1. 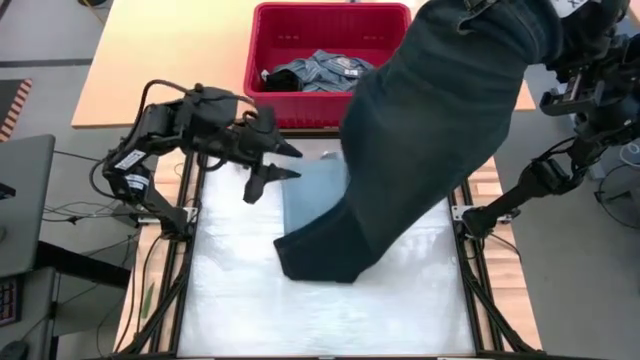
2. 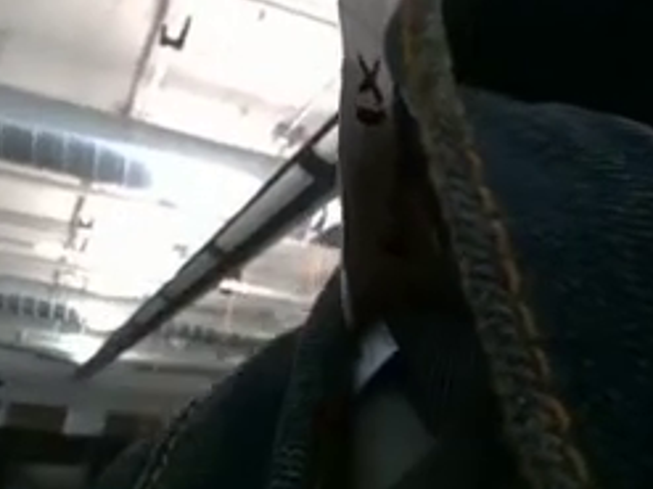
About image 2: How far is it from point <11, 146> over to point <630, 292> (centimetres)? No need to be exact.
381cm

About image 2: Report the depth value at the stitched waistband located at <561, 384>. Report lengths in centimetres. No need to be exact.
7cm

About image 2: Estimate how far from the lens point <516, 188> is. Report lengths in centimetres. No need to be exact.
8cm

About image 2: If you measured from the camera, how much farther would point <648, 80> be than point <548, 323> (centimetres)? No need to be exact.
7cm

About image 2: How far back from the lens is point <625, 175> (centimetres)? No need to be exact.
8cm

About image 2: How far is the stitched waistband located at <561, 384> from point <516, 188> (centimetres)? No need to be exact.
2cm

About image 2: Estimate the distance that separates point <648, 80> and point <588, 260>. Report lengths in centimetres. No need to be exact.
8cm

